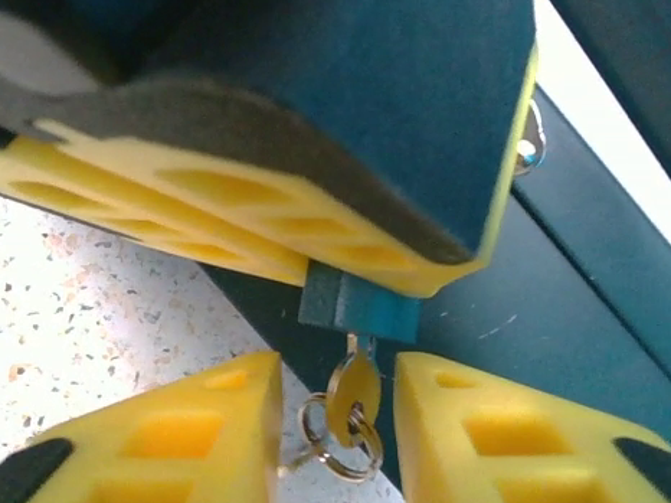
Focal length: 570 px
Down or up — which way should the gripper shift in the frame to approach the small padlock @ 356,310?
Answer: up
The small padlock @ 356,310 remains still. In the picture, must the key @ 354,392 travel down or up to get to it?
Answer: up
